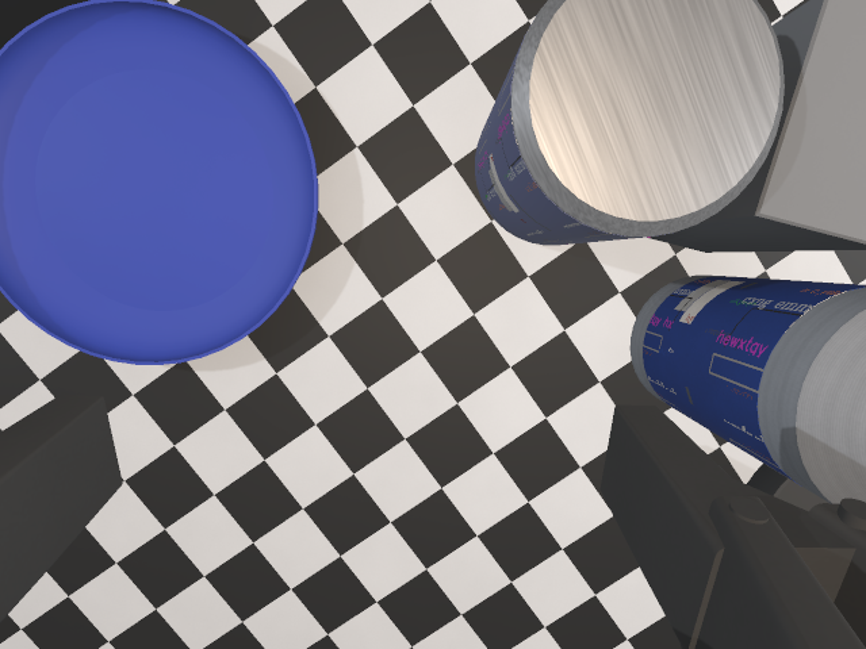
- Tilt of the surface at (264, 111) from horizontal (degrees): 18
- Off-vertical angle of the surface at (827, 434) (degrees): 33
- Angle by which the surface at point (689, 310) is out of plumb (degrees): 0
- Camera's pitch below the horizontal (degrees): 82
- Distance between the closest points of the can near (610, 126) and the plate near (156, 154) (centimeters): 7.2
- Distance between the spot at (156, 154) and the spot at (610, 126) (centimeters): 20.6
